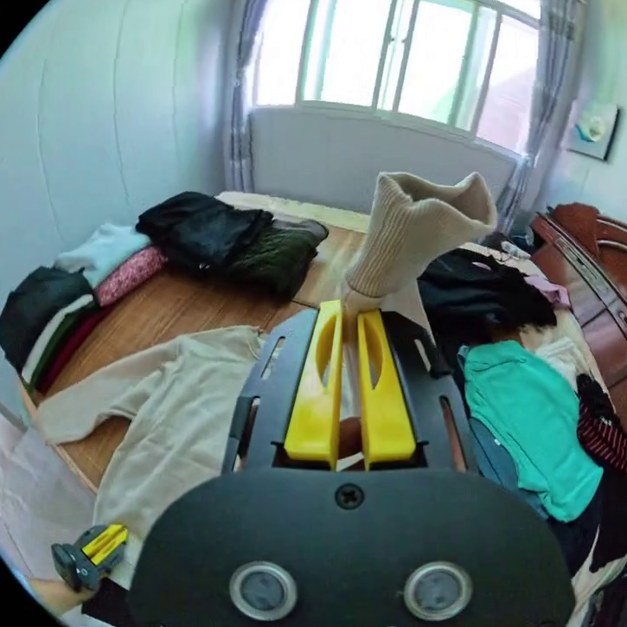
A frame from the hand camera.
- Please determine how far apart the surface at (400, 124) and the surface at (305, 195) are. Tell me briefly.
- 1.196 metres
- Compared with the surface at (156, 342), is the surface at (539, 437) farther from the camera? True or false?
- False
- Who's farther from the camera here, the surface at (497, 408) or the surface at (305, 195)? Answer in a sentence.
- The surface at (305, 195) is deeper.
- Of the two, the surface at (551, 361) and the surface at (400, 124), which one is farther back? Answer in a sentence.
- The surface at (400, 124), it's more distant.
- Kindly provide the distance between the surface at (249, 137) and the surface at (539, 437). Tell me briefly.
- Straight line: 3.148 metres.
- Guess how far the surface at (249, 137) is from the lens. Tell me briefly.
- 2.174 metres, roughly.
- In three-dimensional space, how far apart are the surface at (497, 408) and the surface at (156, 342)? Answer in a sentence.
- They're about 1.104 metres apart.
